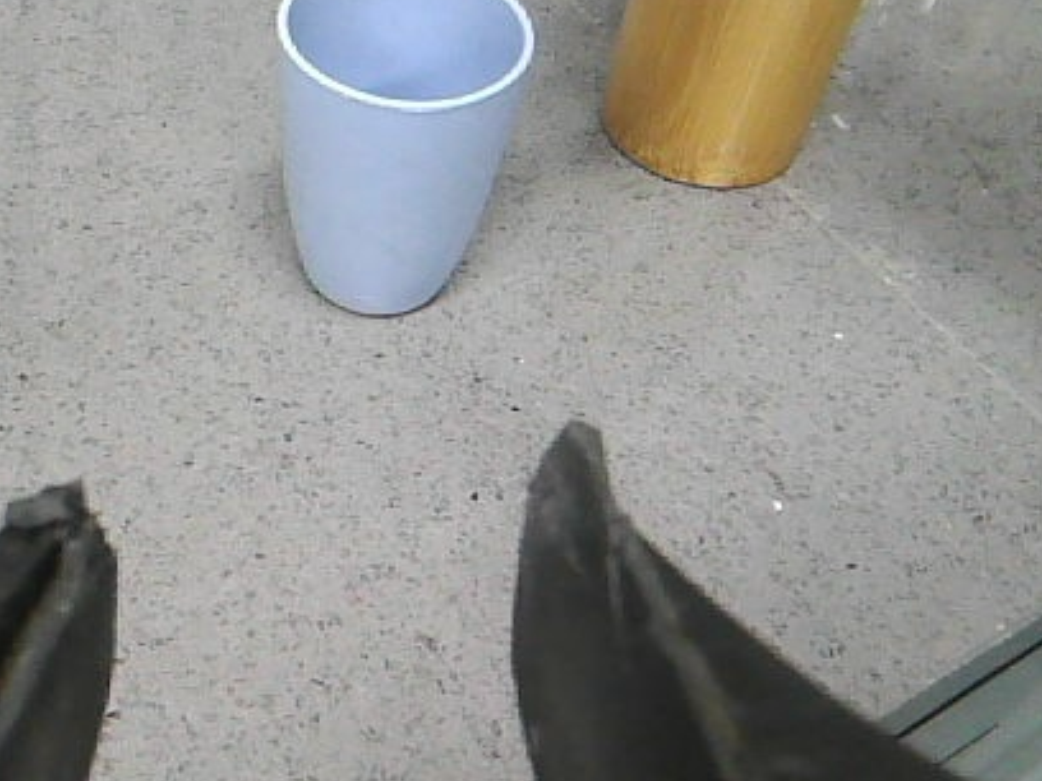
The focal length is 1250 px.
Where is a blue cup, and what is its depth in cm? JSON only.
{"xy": [404, 47], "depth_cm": 42.6}
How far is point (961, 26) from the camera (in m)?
0.593
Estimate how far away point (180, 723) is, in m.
0.337
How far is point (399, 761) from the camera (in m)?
0.334
